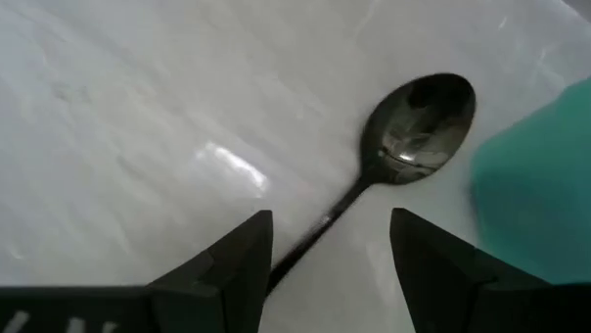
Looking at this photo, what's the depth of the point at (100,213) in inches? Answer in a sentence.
I'd say 4.5 inches.
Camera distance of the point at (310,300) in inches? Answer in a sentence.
That's 4.7 inches.
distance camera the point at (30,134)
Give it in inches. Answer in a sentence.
That's 4.6 inches.
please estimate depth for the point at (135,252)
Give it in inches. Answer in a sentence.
The depth is 4.5 inches.
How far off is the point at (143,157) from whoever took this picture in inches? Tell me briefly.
Roughly 4.7 inches.
